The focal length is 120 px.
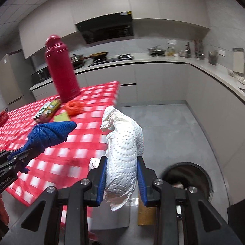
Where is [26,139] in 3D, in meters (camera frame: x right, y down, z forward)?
(-0.418, 0.067, 0.372)

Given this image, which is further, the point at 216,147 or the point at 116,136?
the point at 216,147

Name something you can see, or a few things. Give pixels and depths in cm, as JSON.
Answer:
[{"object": "crumpled white paper towel", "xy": [124, 149], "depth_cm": 10.6}, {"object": "bin", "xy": [189, 178], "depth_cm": 43.0}]

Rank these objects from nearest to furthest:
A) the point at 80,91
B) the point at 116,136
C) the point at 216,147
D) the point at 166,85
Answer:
the point at 116,136, the point at 80,91, the point at 216,147, the point at 166,85

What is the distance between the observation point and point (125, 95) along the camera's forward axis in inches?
73.93

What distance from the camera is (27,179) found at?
8.86 inches

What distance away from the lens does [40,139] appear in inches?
6.00

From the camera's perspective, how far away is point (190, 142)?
125.3 cm

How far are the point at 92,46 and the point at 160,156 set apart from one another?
2.156 meters

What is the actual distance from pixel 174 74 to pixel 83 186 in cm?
188.2

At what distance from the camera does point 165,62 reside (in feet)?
4.832

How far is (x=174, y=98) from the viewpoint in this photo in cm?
182.8

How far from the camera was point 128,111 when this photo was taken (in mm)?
1903

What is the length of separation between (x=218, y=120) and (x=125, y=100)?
1.451 meters

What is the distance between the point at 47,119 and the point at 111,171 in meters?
0.464

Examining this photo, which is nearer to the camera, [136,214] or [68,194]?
[68,194]

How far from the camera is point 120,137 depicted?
4.43 inches

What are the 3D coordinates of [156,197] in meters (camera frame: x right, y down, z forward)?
(0.022, 0.048, 0.062)
